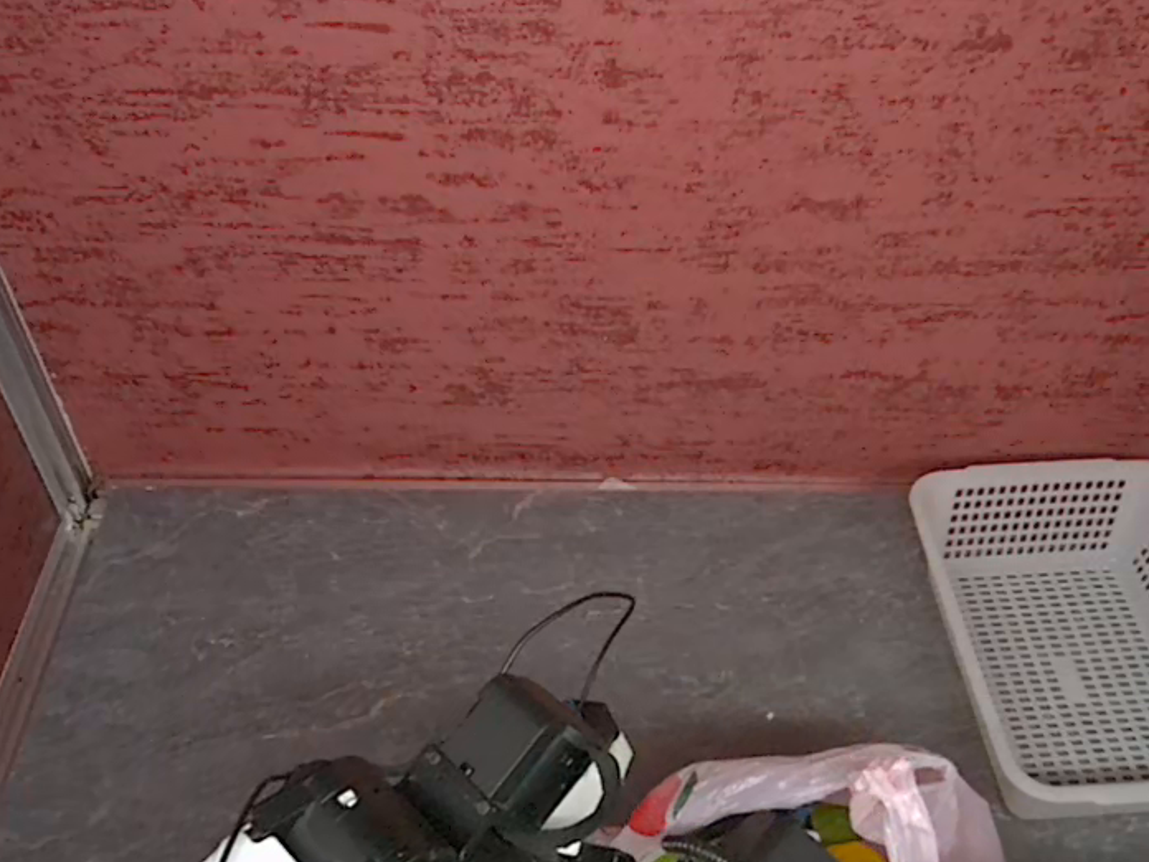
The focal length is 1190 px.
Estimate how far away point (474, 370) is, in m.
1.16
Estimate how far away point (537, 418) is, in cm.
120.3
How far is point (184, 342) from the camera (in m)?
1.13
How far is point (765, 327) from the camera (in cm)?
111.6
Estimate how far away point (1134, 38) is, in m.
0.91
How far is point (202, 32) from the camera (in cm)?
90.6
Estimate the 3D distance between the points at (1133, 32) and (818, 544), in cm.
51.1
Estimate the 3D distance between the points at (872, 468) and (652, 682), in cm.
36.2
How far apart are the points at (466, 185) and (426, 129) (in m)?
0.06
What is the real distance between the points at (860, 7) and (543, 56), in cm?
23.9
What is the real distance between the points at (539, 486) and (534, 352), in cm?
17.5
